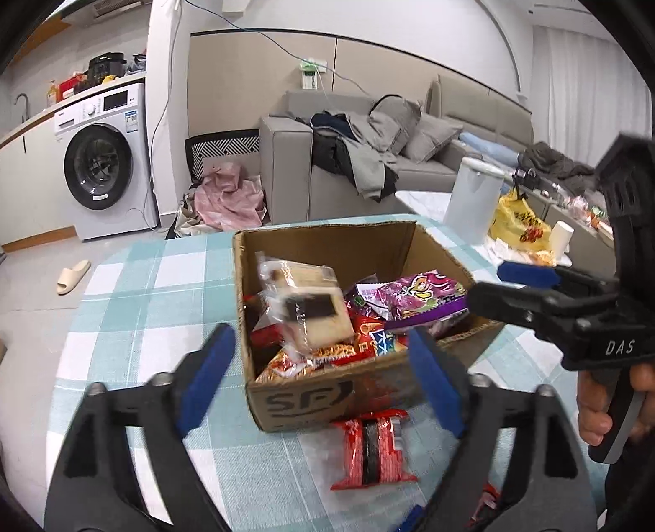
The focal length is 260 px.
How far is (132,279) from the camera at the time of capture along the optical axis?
11.84 inches

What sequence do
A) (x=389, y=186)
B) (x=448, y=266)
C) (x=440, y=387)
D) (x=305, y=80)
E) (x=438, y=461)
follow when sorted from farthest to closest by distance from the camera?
(x=305, y=80), (x=389, y=186), (x=448, y=266), (x=438, y=461), (x=440, y=387)

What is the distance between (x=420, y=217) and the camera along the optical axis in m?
0.55

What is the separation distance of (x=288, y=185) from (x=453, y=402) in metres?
1.21

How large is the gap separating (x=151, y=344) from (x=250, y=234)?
17.2 centimetres

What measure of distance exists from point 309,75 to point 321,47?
26.6cm

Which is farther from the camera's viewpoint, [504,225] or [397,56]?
[397,56]

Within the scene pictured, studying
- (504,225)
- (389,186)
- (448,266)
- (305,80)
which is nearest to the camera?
(448,266)

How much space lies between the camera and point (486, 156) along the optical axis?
1494 millimetres

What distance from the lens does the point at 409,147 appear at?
147.0 centimetres

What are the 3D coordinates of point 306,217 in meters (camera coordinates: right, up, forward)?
(-0.105, 0.252, 1.304)

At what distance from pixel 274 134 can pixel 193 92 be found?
972 mm

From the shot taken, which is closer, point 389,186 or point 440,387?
point 440,387

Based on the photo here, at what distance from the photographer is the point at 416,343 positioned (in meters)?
0.10

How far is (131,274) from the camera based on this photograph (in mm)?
309

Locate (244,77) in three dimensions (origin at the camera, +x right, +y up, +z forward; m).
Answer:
(-0.565, 1.284, 1.336)

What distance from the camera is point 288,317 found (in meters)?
0.18

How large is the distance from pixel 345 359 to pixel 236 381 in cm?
11.9

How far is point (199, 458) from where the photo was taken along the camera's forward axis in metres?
0.15

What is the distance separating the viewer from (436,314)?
181 mm

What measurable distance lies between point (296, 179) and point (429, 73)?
5.475ft

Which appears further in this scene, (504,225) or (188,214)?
(188,214)

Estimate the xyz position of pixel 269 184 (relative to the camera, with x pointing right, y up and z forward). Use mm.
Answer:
(-288, 405, 1215)
